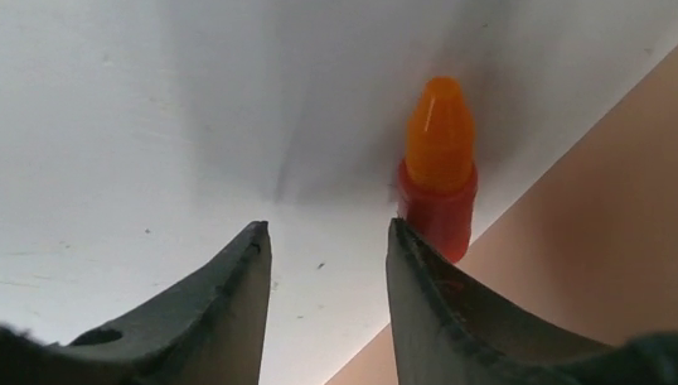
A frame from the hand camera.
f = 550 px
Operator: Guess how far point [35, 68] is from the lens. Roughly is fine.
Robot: About 12 centimeters.
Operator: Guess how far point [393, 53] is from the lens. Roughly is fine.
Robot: About 13 centimeters.
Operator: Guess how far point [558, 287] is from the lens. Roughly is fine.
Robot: About 14 centimeters.
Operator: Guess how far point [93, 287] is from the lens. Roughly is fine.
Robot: About 19 centimeters.
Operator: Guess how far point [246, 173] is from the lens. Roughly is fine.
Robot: About 15 centimeters.
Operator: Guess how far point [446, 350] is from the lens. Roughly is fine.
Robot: About 7 centimeters.
